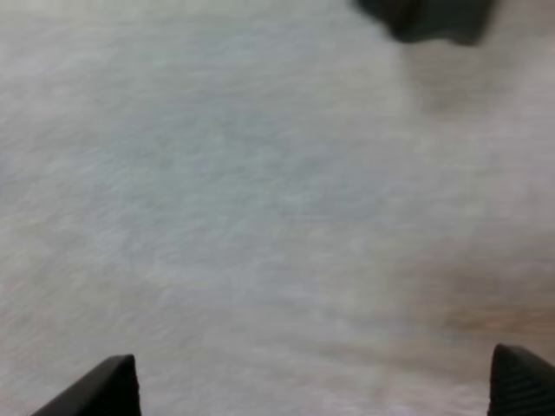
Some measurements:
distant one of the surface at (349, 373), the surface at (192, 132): The surface at (192, 132)
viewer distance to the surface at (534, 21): 298 mm
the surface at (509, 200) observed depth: 288 mm
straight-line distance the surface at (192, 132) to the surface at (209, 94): 29 mm
